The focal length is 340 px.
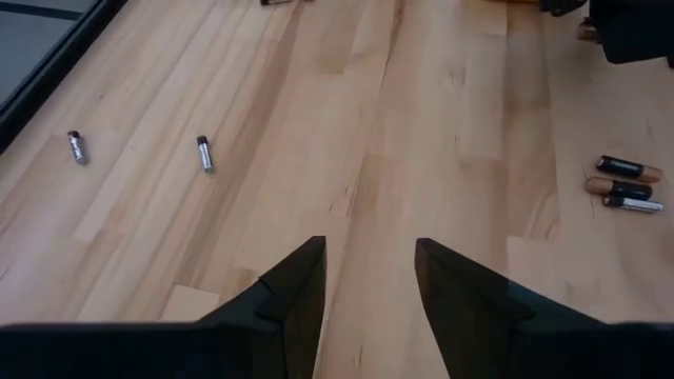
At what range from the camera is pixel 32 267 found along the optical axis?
30.5cm

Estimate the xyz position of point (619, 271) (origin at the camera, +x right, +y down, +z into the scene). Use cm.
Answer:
(23.4, 6.5, 28.2)

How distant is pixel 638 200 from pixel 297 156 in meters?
0.317

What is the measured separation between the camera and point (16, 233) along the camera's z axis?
32.1cm

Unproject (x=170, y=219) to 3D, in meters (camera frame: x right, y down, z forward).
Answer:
(-0.160, 0.025, 0.322)

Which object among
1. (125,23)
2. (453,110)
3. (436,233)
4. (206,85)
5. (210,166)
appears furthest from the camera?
(125,23)

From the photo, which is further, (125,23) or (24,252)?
(125,23)

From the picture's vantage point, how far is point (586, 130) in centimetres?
35.0

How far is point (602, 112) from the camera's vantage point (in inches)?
14.16

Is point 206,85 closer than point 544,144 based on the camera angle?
No

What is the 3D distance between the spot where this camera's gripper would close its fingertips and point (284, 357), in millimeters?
56

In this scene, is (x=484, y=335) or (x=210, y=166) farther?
(x=210, y=166)

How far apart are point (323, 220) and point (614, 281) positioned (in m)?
0.248

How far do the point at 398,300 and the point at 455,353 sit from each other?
20.5 centimetres

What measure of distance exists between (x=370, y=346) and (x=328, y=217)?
0.379 feet

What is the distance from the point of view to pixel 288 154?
0.351 m

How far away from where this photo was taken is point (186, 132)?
37.1 cm

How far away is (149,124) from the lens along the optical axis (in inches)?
14.88

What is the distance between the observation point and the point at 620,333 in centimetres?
3.7

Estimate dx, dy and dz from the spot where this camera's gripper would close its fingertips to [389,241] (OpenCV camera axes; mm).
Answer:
(34, 24, 193)

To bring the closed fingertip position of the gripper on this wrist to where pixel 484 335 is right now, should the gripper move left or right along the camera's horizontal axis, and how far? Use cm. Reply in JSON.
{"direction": "right", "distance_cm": 1.8}

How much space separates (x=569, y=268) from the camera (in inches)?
11.20

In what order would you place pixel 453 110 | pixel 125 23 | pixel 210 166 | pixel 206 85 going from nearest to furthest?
1. pixel 210 166
2. pixel 453 110
3. pixel 206 85
4. pixel 125 23

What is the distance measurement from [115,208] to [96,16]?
30.4 centimetres

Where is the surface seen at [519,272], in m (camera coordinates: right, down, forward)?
(0.152, 0.066, 0.285)

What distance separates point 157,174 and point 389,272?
250 mm

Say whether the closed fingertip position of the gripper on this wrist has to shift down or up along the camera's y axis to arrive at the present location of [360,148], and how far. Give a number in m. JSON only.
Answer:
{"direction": "up", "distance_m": 0.064}
